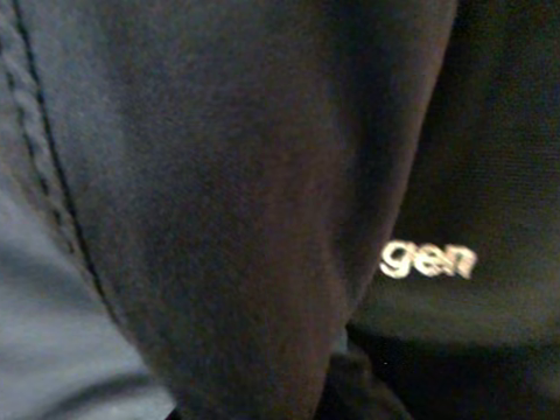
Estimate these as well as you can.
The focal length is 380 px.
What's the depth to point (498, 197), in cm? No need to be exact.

Approximately 11 centimeters.

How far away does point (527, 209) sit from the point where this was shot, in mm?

Approximately 115 millimeters.

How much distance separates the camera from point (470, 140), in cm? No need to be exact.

Approximately 11 centimeters.

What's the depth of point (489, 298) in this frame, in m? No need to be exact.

Approximately 0.12 meters.

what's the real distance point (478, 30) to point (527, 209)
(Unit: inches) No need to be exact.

Approximately 2 inches.

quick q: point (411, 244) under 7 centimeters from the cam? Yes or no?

No.

